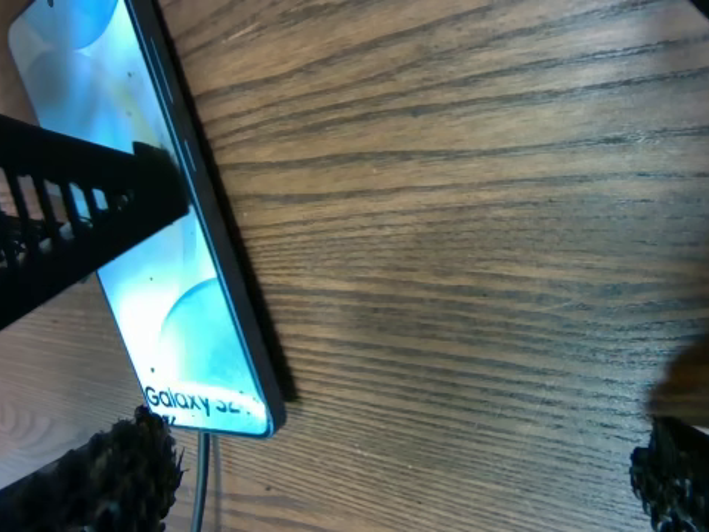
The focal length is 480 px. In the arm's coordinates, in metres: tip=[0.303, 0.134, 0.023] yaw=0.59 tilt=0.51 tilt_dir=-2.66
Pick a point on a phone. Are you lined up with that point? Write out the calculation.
Phone: pixel (98, 67)
Where the gripper would land: (482, 356)
Offset right in the picture ≈ -0.128 m
Offset up in the picture ≈ 0.069 m
Picture right, in the arm's axes = (cos(yaw), sin(yaw)) = (cos(0.59), sin(0.59)) = (0.831, 0.556)
Picture up, in the arm's axes = (-sin(yaw), cos(yaw)) = (-0.556, 0.831)
Move = offset right × picture right + offset up × picture up = -0.128 × (0.831, 0.556) + 0.069 × (-0.556, 0.831) = (-0.145, -0.014) m
Goal = tip + move = (0.303, 0.134) + (-0.145, -0.014) = (0.158, 0.120) m
Length of the move = √((-0.145)² + (-0.014)²) = 0.146 m
Lined up (within 0.02 m)? 0.146 ≥ 0.02, so no
